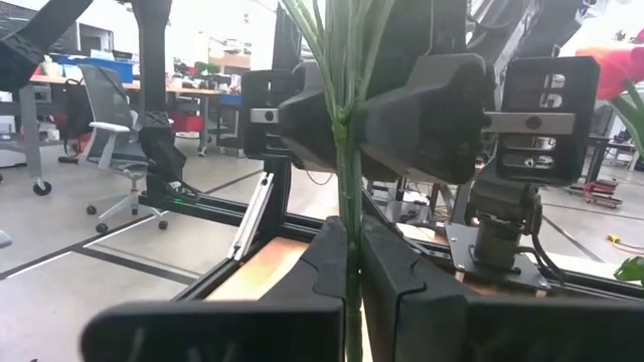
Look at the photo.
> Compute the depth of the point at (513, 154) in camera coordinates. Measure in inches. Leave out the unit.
6.5
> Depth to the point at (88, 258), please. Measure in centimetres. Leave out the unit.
182.4
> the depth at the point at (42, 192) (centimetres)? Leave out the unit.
266.7
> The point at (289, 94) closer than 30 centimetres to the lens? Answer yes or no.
Yes.
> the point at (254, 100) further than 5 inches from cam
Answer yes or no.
Yes.
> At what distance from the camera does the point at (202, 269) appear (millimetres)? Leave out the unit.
1831
